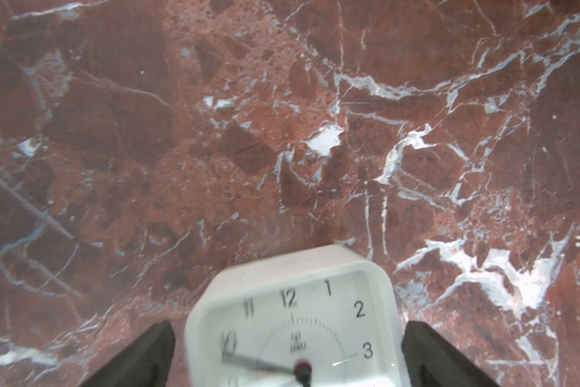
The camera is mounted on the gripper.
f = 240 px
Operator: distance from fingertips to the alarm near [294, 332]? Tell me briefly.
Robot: 7 millimeters away.
